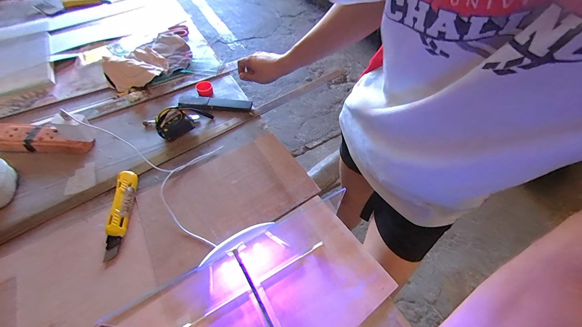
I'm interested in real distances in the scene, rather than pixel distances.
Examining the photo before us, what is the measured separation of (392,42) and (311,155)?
49.28 inches

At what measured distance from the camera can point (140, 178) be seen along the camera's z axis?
19.24 inches

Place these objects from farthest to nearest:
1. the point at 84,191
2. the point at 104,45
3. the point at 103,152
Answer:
the point at 104,45, the point at 103,152, the point at 84,191

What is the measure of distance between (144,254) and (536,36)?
1.706ft

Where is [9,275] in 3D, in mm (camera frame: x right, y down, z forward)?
(-436, 173, 382)

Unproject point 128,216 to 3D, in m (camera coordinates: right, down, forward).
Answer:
(-0.281, 0.091, 0.427)

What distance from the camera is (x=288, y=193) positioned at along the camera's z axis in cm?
48.0

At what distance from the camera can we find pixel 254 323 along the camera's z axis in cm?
35.2

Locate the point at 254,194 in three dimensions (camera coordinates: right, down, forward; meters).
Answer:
(-0.071, 0.060, 0.477)

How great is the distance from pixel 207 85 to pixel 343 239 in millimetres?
500

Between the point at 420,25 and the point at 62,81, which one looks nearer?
the point at 420,25

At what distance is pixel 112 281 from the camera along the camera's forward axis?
379mm

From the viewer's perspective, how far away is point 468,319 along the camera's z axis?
242 millimetres

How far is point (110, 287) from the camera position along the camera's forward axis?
1.230 feet

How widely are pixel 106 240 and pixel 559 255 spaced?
55.1cm

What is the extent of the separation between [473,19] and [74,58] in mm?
946

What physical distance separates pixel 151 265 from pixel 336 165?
1136 mm

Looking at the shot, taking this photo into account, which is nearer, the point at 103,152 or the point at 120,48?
the point at 103,152

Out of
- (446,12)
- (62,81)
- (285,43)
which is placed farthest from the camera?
(285,43)

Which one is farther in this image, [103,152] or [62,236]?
[103,152]

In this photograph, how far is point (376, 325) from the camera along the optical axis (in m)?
0.362

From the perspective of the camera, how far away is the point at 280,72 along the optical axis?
55.8cm

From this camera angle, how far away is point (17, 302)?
1.189 ft
